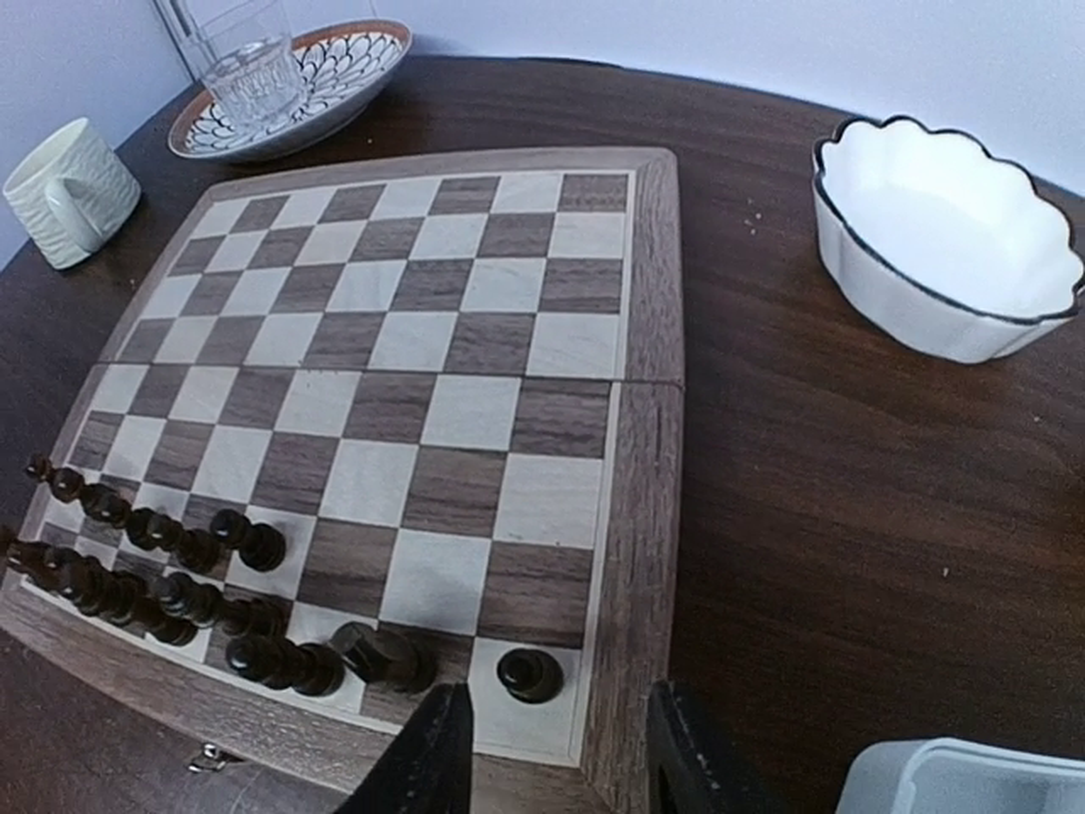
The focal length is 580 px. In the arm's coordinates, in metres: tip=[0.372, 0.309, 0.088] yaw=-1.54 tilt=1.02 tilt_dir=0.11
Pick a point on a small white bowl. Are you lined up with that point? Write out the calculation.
Small white bowl: at (940, 241)
Going straight down, the gripper lands at: (587, 723)
Offset right in the picture ~ 0.188 m
Offset up in the picture ~ 0.191 m
Picture right, in the arm's axes = (cos(yaw), sin(yaw)) = (cos(-1.54), sin(-1.54)) = (0.031, -1.000)
Picture up, in the arm's axes = (-sin(yaw), cos(yaw)) = (1.000, 0.031)
Move = offset right * picture right + offset up * picture up = 0.188 * (0.031, -1.000) + 0.191 * (1.000, 0.031) = (0.197, -0.182) m
Goal = tip + move = (0.372, 0.309) + (0.197, -0.182) = (0.569, 0.127) m
Distance to move = sqrt(0.197**2 + (-0.182)**2) = 0.268 m
Lined up (within 0.02 m)? 0.268 >= 0.02, so no
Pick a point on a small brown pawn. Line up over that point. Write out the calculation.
Small brown pawn: at (273, 662)
Going straight down, the gripper lands at: (587, 723)
Offset right in the picture ~ -0.075 m
Offset up in the picture ~ 0.009 m
Picture right, in the arm's axes = (cos(yaw), sin(yaw)) = (cos(-1.54), sin(-1.54)) = (0.031, -1.000)
Picture up, in the arm's axes = (-sin(yaw), cos(yaw)) = (1.000, 0.031)
Move = offset right * picture right + offset up * picture up = -0.075 * (0.031, -1.000) + 0.009 * (1.000, 0.031) = (0.007, 0.075) m
Goal = tip + move = (0.372, 0.309) + (0.007, 0.075) = (0.379, 0.384) m
Distance to move = sqrt(0.007**2 + 0.075**2) = 0.075 m
Lined up before moving (within 0.02 m)? 0.075 >= 0.02, so no
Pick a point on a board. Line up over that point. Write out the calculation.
Board: at (404, 360)
Going straight down, the gripper lands at: (587, 723)
Offset right in the picture ~ -0.062 m
Offset up in the picture ~ 0.124 m
Picture right, in the arm's axes = (cos(yaw), sin(yaw)) = (cos(-1.54), sin(-1.54)) = (0.031, -1.000)
Picture up, in the arm's axes = (-sin(yaw), cos(yaw)) = (1.000, 0.031)
Move = offset right * picture right + offset up * picture up = -0.062 * (0.031, -1.000) + 0.124 * (1.000, 0.031) = (0.122, 0.066) m
Goal = tip + move = (0.372, 0.309) + (0.122, 0.066) = (0.494, 0.375) m
Distance to move = sqrt(0.122**2 + 0.066**2) = 0.139 m
Lined up before moving (within 0.02 m)? 0.139 >= 0.02, so no
